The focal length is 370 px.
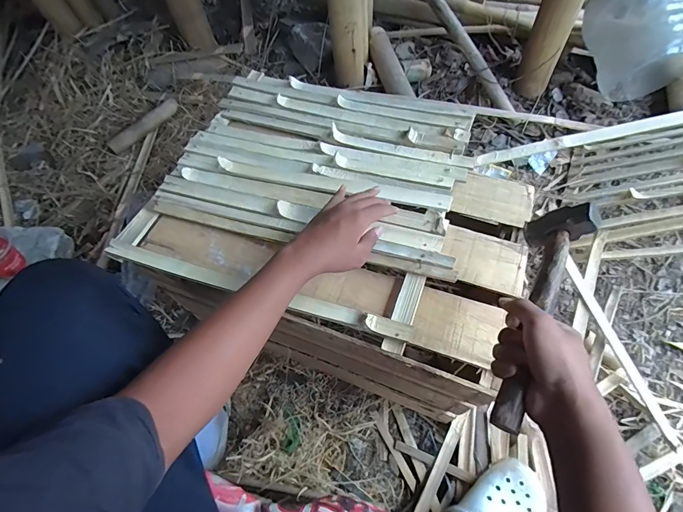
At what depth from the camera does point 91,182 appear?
1008 mm

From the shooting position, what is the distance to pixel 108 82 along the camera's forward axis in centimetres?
111.8

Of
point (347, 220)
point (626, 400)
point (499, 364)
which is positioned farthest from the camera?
point (626, 400)

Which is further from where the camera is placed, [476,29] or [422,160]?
[476,29]

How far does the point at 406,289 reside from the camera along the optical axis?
0.536 metres

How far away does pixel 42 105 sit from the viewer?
112.7cm

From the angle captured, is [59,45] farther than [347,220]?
Yes

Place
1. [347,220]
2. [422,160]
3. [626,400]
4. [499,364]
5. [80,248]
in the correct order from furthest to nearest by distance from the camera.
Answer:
[80,248] → [626,400] → [422,160] → [347,220] → [499,364]

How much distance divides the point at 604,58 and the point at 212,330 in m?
1.312

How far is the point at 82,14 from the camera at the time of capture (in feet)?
4.071

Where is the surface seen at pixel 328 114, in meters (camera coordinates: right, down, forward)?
(-0.026, -0.277, 0.724)

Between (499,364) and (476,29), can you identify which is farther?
(476,29)

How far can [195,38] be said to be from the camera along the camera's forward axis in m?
1.147

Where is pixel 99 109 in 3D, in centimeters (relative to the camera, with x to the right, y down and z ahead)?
(-73.3, -44.2, 112.1)

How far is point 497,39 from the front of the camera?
1149 millimetres

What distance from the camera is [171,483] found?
1.409ft

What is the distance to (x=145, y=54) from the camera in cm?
113.8

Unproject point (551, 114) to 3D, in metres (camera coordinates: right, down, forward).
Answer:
(0.629, -0.425, 1.109)

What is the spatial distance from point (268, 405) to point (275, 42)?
46.08 inches

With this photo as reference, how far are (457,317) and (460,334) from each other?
1.01 inches

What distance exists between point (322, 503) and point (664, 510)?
65.4 centimetres

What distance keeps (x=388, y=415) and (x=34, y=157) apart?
1.198 m

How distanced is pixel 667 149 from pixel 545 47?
41.2 centimetres
